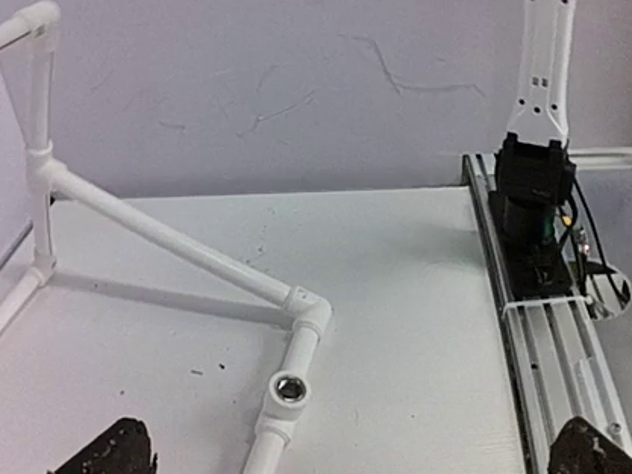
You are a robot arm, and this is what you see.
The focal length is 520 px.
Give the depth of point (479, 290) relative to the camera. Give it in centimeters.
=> 57.3 cm
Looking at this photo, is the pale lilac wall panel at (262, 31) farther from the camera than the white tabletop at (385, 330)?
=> yes
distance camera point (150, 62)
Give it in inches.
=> 28.0 in
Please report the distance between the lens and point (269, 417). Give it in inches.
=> 17.4 in
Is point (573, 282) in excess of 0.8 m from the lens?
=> no
